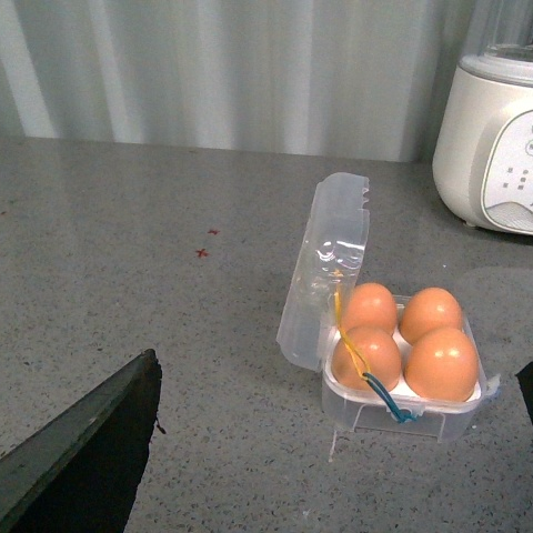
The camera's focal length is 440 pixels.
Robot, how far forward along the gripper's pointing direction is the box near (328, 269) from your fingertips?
About 12.2 centimeters

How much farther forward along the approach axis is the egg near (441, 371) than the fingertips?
About 11.7 centimeters

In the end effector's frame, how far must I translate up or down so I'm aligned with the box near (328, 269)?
Down: 4.4 centimeters

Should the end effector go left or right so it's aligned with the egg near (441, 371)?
Right

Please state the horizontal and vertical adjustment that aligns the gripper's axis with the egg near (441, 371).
Right: 7.3 centimeters / down: 10.9 centimeters

